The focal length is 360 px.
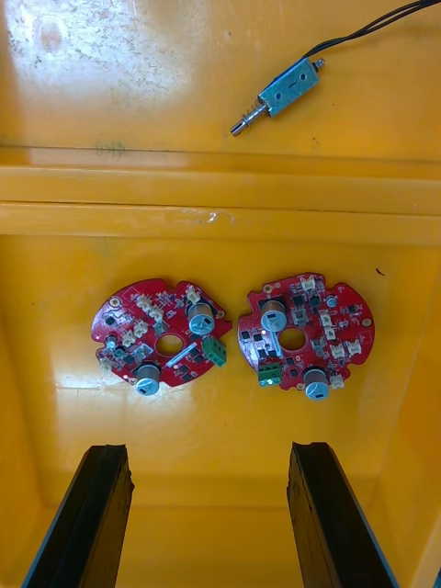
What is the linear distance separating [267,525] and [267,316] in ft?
0.72

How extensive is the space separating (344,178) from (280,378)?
0.497 feet

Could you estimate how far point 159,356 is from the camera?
0.845ft

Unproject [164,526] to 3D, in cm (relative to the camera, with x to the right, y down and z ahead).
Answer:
(-4.2, 21.7, 32.0)

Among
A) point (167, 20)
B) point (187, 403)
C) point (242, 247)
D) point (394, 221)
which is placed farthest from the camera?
point (187, 403)

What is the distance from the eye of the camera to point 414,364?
26.9 cm

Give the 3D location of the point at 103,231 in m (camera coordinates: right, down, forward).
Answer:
(-0.049, -0.024, 0.164)

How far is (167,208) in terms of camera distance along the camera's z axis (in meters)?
0.16

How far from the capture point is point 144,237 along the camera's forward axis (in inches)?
6.53

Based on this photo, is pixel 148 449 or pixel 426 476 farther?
pixel 148 449

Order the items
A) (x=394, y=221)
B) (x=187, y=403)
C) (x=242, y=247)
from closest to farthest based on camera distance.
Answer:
(x=394, y=221), (x=242, y=247), (x=187, y=403)

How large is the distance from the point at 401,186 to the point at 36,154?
18.8cm

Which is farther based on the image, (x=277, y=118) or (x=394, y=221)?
(x=277, y=118)

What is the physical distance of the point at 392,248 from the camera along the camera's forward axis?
23.5 cm

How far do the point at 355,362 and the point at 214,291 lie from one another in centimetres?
11.0

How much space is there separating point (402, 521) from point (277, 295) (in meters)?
0.21

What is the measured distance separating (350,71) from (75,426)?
1.031 feet

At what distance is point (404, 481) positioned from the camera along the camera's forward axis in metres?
0.28

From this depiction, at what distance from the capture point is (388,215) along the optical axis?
0.16 m

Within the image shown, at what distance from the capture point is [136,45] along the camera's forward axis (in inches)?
7.49

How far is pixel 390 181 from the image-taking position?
0.510 feet

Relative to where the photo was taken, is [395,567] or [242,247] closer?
[242,247]

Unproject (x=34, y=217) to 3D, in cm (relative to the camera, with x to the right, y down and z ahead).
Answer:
(-7.9, -3.0, 16.1)
